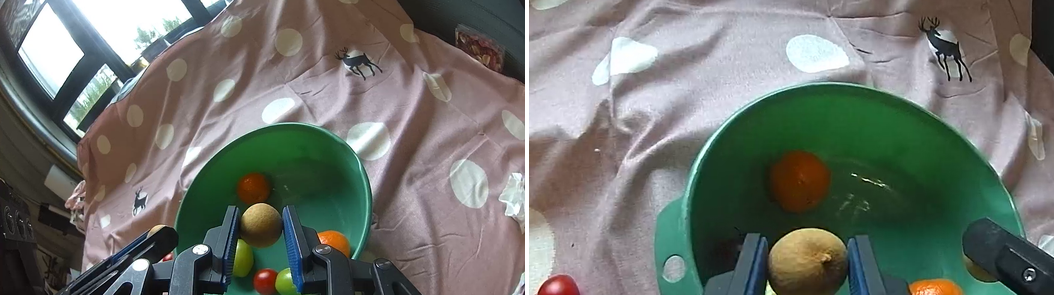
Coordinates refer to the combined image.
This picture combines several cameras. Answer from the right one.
A gripper closing on the orange at [800, 180] needs an opening of about 4cm.
Ranking the pink cloth at [692, 18] and the brown kiwi at [808, 267] by depth, the farther comes out as the pink cloth.
The range from the camera to the green bowl at [852, 115] is 26cm.
